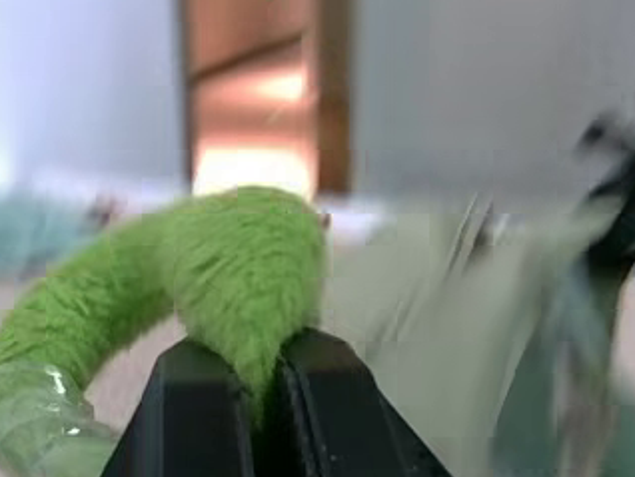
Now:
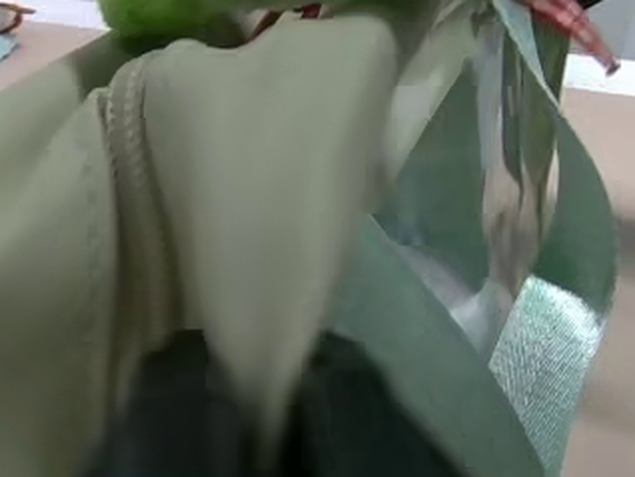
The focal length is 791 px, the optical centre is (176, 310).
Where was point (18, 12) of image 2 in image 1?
[106, 215]
